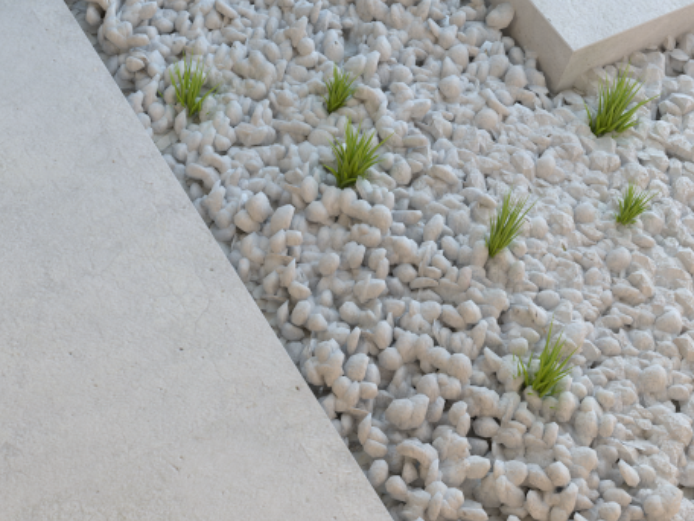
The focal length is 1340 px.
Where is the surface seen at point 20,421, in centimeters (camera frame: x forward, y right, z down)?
(186, -46, 23)

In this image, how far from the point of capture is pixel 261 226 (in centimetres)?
216

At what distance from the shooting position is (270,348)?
6.56 feet

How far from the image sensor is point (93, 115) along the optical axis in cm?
218

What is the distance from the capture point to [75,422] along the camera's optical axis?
188 cm

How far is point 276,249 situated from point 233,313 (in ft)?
0.43

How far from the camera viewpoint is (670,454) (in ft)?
6.68

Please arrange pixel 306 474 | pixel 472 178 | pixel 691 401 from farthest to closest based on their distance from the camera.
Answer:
pixel 472 178, pixel 691 401, pixel 306 474

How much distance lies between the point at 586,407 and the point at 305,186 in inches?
21.5

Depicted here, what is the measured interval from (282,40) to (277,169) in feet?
0.89

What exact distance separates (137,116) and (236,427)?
0.60 meters

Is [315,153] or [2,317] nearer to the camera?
[2,317]

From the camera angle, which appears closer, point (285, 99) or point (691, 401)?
point (691, 401)

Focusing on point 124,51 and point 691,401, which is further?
point 124,51

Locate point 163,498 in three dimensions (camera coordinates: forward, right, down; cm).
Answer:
(184, -25, 33)

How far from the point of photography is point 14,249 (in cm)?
202

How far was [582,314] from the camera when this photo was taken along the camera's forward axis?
7.05ft

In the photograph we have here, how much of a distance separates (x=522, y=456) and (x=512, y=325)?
21 cm

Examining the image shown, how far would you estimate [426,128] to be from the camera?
231 centimetres

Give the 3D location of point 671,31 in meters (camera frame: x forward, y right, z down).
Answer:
(2.49, 0.57, -0.40)

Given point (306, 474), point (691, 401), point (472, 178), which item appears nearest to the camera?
point (306, 474)

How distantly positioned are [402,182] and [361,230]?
15 cm

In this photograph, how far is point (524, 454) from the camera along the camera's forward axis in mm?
2003
